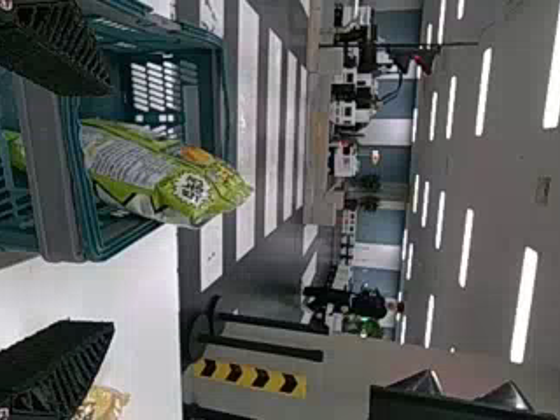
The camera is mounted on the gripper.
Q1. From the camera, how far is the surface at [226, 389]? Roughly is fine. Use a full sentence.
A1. The picture puts the surface at [226, 389] at a depth of 2.6m.

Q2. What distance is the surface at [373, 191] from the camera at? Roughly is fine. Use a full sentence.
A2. The depth of the surface at [373, 191] is 13.7m.

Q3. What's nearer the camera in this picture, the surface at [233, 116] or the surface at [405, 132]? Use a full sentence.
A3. Between the surface at [233, 116] and the surface at [405, 132], the lens is nearest to the surface at [233, 116].

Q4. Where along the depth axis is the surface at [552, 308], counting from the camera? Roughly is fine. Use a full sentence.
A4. From the look of it, the surface at [552, 308] is 3.4m from the camera.

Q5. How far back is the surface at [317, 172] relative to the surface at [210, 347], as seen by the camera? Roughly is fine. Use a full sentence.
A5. From the camera, the surface at [317, 172] is more distant than the surface at [210, 347] by 4.4m.

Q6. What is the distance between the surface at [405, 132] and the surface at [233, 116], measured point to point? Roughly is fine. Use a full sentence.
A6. As the crow flies, the surface at [405, 132] to the surface at [233, 116] is 11.4m.

